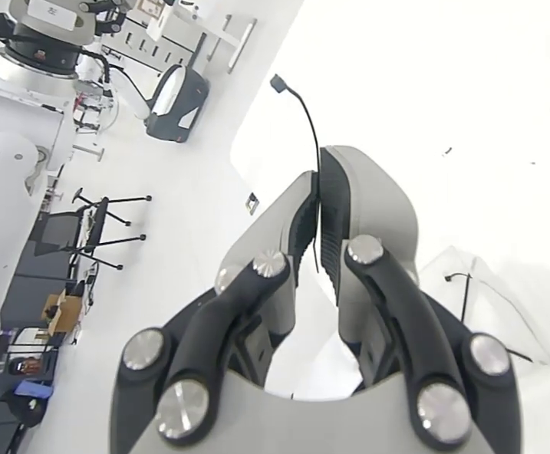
<question>Camera-to-point at (357, 300) range in meters? Leave out the unit.</question>
<answer>0.09</answer>
<question>Which is the far one, the point at (34, 343) or the point at (161, 199)?</question>
<answer>point at (34, 343)</answer>
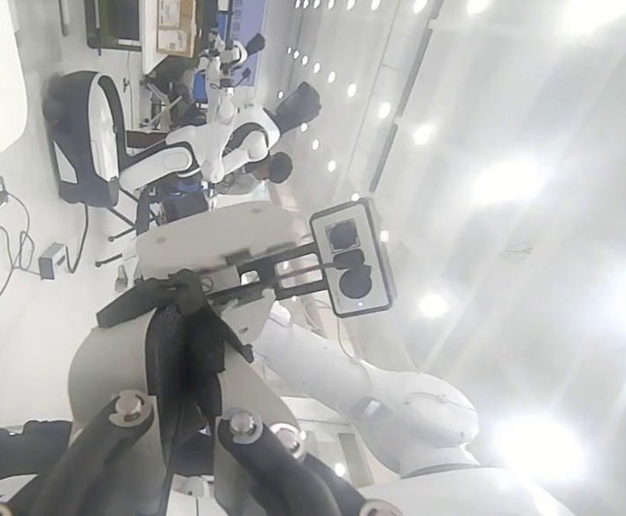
<question>Camera-to-point at (539, 20) range in meters? Leave out the unit.</question>
<answer>4.60</answer>
<question>Which is the far one, the point at (509, 265) or the point at (53, 117)?</question>
<answer>point at (509, 265)</answer>
